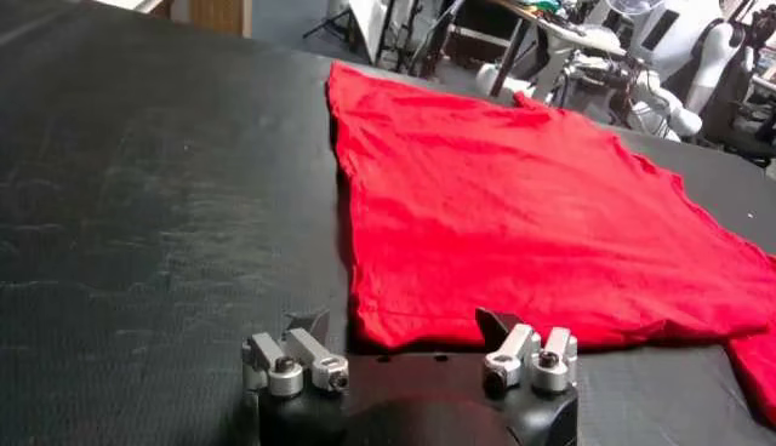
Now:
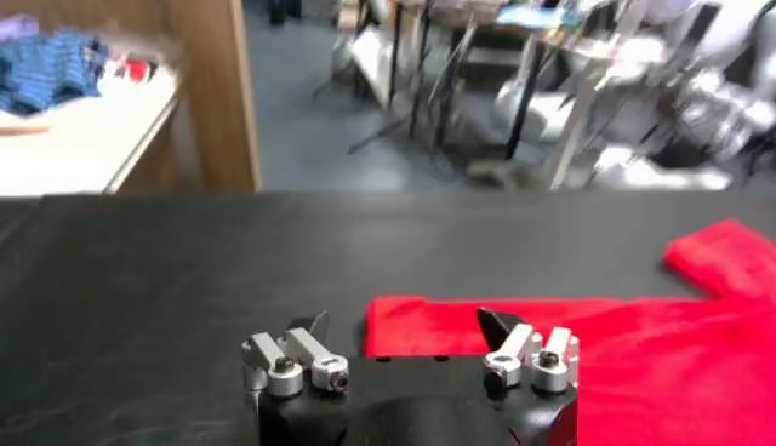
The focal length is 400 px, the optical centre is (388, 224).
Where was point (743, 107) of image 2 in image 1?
[680, 106]
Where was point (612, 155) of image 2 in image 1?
hidden
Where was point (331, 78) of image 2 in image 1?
[325, 21]
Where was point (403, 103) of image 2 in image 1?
[389, 58]
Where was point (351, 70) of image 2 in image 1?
[345, 18]
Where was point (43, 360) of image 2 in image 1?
[102, 78]
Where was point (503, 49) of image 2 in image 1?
[495, 28]
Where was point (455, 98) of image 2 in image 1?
[439, 67]
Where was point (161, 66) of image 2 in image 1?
out of view
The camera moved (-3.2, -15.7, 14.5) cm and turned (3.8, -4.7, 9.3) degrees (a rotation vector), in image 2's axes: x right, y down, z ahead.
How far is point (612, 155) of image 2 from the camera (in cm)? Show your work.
In image 1: hidden, so can't triangulate
Depth by eye ≈ 204.1 cm
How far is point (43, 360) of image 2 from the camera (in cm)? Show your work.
In image 1: (102, 78)
Lens distortion: small
Corrected for the turn = (102, 78) rotated by (-3.8, 4.7, -9.3) degrees = (137, 156)
Shift in y = 156 − 360 = -204 px
Pixels from centre = 156 − 224 = -68 px
Depth = (focal length × move down − pixels from centre × move ahead) ÷ shift = (400 × (-15.7) − (-68) × 14.5) ÷ (-204) = (-6280 − (-986)) ÷ (-204) = -5294 ÷ (-204) = 26.0 cm
